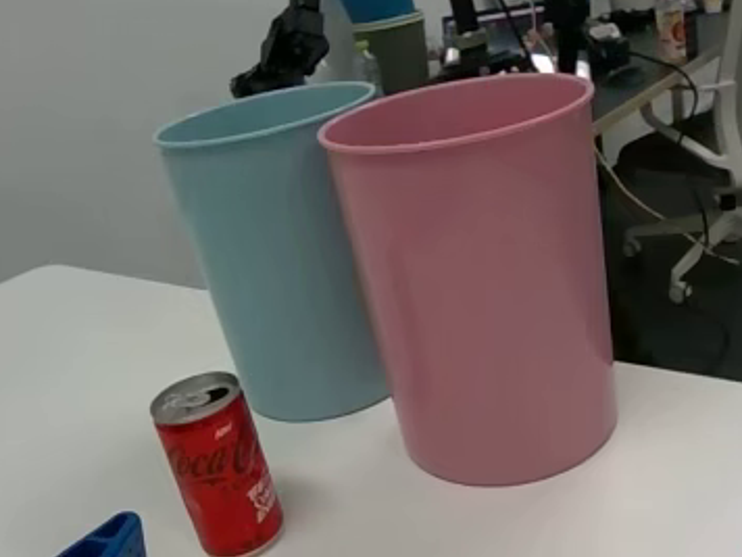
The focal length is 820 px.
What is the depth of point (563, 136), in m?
0.434
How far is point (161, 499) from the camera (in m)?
0.562
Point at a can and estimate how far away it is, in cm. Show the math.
Position in the image: (211, 441)
Edge pixels: (187, 378), (253, 554)
Size in the image = sqrt((253 - 187)**2 + (554 - 378)**2) = 188 px
Physical size ~ 11.2 cm
Depth = focal length * physical size / size in the image = 820 * 11.2 / 188 = 48.9 cm
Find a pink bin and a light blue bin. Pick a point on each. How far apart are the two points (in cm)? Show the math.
Pink bin: pixel (478, 245), depth ~ 43.7 cm
Light blue bin: pixel (259, 203), depth ~ 54.3 cm
Difference across the image ~ 14.4 cm
Depth difference = 54.3 - 43.7 = 10.6 cm
Straight-line distance = sqrt(difference across the image**2 + depth difference**2) = sqrt(14.4**2 + 10.6**2) = 17.9 cm
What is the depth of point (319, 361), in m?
0.598
